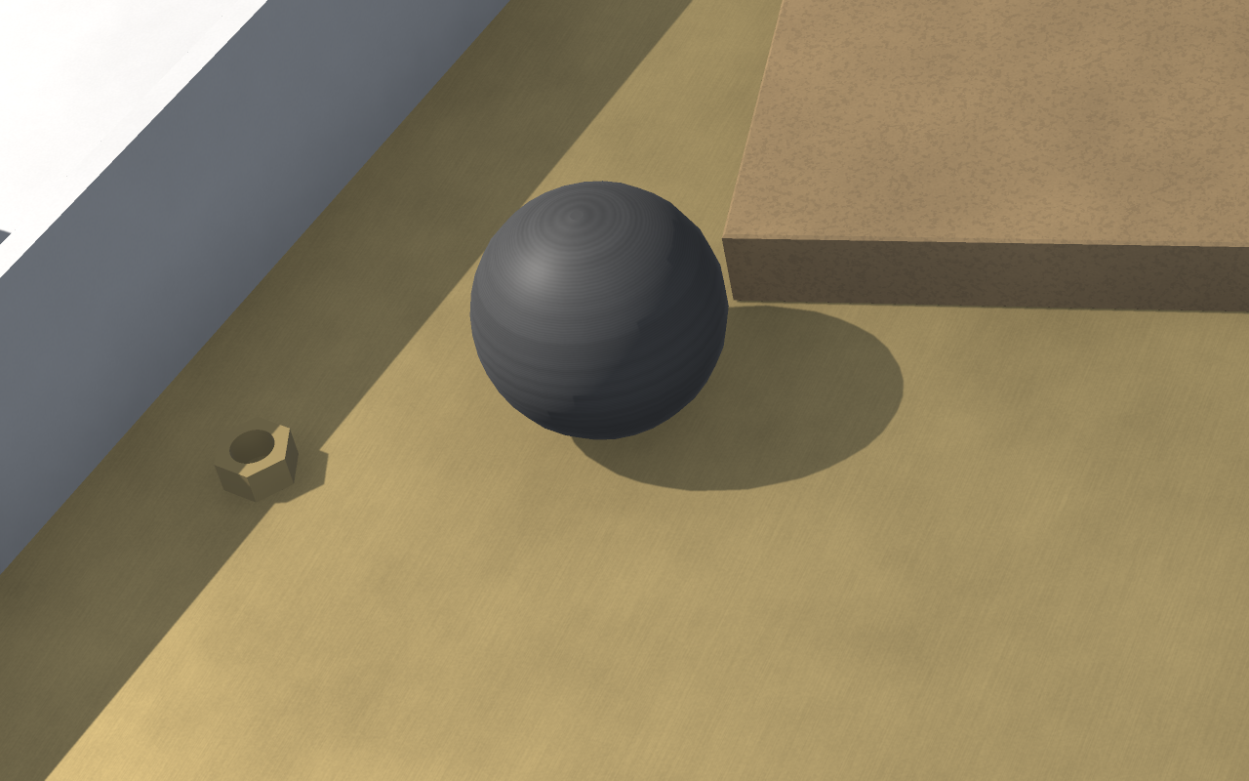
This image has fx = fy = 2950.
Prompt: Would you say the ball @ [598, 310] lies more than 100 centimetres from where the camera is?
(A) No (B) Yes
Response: (A)

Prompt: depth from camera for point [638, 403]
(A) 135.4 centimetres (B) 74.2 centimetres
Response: (B)

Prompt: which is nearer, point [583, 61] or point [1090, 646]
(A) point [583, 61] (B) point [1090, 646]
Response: (B)

